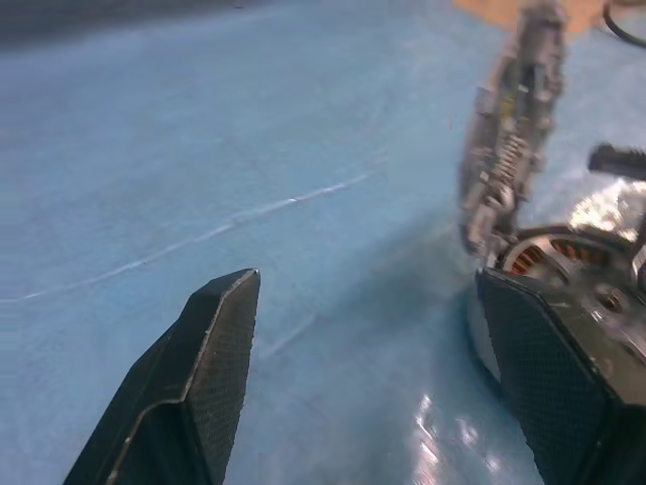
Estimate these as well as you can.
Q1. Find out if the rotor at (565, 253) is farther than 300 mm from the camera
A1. No.

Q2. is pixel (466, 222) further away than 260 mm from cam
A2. No.

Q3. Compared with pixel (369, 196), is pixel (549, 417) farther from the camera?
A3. No.

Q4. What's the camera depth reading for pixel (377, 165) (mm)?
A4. 263 mm.

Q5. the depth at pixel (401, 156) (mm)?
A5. 272 mm.

